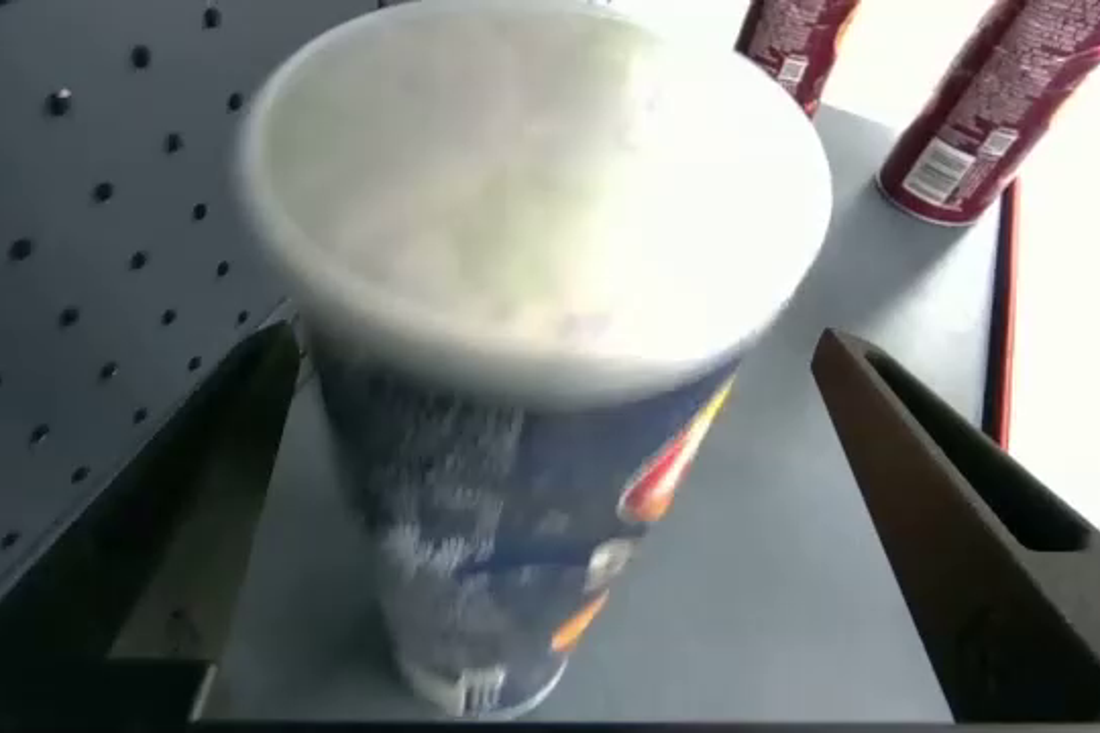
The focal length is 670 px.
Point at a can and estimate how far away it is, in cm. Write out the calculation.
Position in the image: (1037, 43)
Edges: (960, 51), (1049, 122)
Span in the image = √((1049 - 960)² + (122 - 51)²) = 114 px
Physical span ≈ 5.8 cm
Distance = focal length · physical span / span in the image = 670 · 5.8 / 114 = 34.1 cm
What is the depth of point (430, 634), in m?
0.15
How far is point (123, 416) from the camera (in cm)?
22.3
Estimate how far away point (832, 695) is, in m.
0.23
